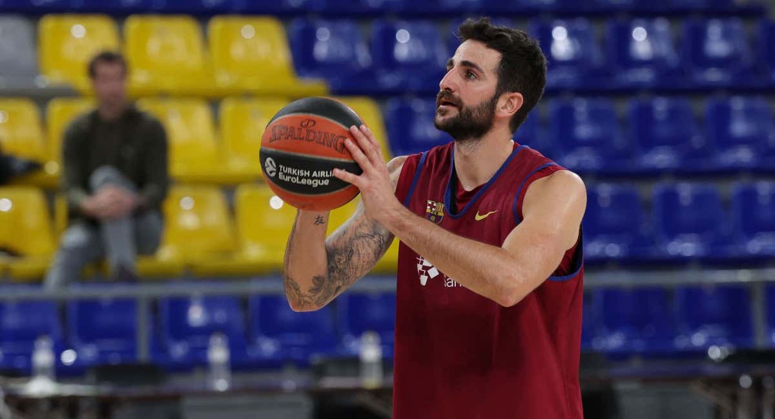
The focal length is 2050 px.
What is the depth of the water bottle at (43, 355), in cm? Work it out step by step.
Opposite edges: (43, 336), (43, 381)
True size ≈ 25.1 cm
Apparent size = 381 - 336 = 45 px
Depth = focal length * true size / apparent size = 2050 * 25.1 / 45 = 1143.4 cm
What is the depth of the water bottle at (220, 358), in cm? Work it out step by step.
Opposite edges: (217, 333), (220, 391)
True size ≈ 34.2 cm
Apparent size = sqrt((220 - 217)^2 + (391 - 333)^2) = 58 px
Depth = focal length * true size / apparent size = 2050 * 34.2 / 58 = 1208.8 cm
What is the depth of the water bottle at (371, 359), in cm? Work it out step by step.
Opposite edges: (369, 331), (372, 387)
True size ≈ 28.9 cm
Apparent size = sqrt((372 - 369)^2 + (387 - 331)^2) = 56 px
Depth = focal length * true size / apparent size = 2050 * 28.9 / 56 = 1057.9 cm
